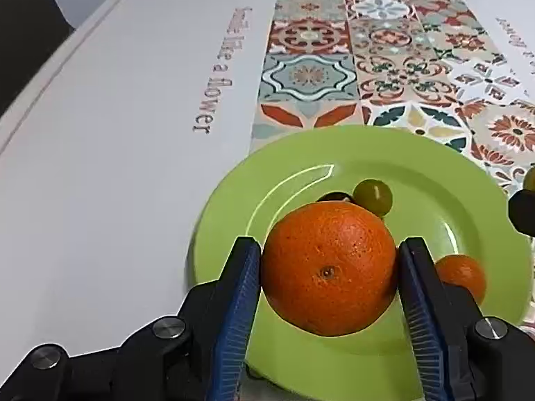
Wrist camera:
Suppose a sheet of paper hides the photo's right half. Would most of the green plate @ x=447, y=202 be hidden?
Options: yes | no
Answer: yes
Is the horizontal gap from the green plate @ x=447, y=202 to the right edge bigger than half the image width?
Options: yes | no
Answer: no
